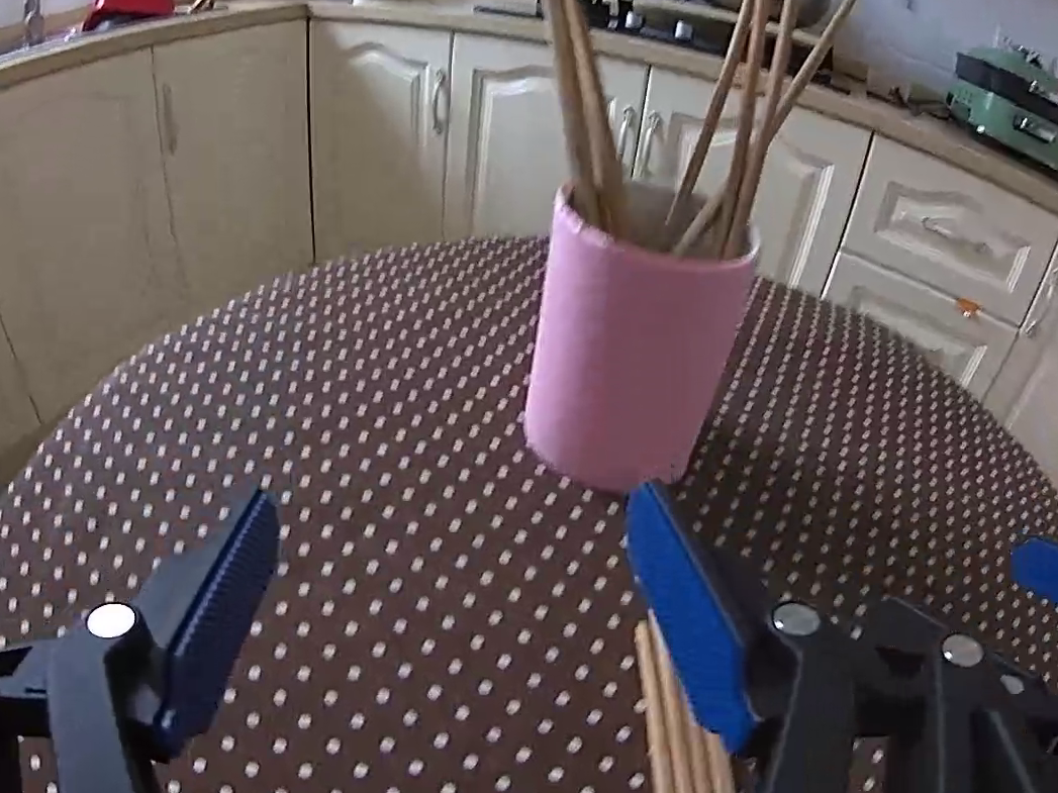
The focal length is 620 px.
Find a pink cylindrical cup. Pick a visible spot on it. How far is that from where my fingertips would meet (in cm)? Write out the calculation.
Where the fingertips would meet: at (449, 498), depth ≈ 13.1 cm
Pink cylindrical cup: at (638, 327), depth ≈ 20.8 cm
Ahead = object depth - fingertip depth = 20.8 - 13.1 = 7.7 cm
Right of the fingertips ≈ 6.5 cm
Down from the fingertips ≈ -3.8 cm
Total distance = sqrt(ahead^2 + right^2 + down^2) = sqrt(7.7^2 + 6.5^2 + (-3.8)^2) = 10.8 cm
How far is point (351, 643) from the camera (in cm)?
18.8
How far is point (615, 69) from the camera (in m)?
1.011
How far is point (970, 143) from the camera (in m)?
0.762
